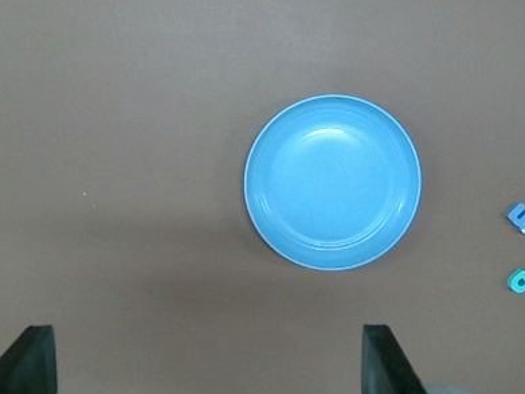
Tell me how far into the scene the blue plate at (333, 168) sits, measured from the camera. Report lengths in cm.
Approximately 59.6 centimetres.
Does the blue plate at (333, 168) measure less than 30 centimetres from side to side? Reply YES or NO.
YES
